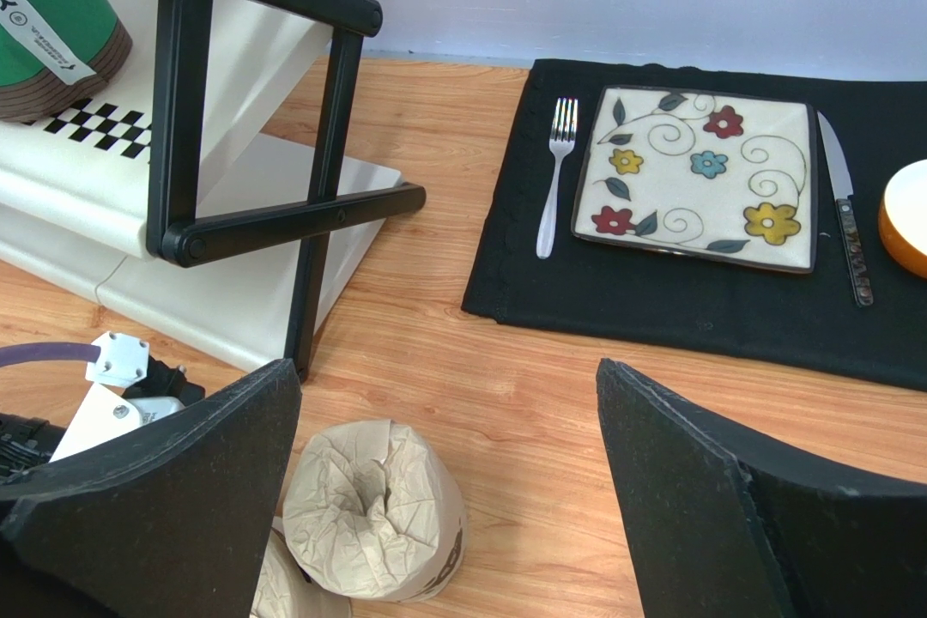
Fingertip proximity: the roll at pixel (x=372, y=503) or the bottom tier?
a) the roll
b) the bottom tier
a) the roll
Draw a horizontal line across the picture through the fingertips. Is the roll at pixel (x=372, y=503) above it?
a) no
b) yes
a) no
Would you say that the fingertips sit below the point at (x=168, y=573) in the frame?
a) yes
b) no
b) no
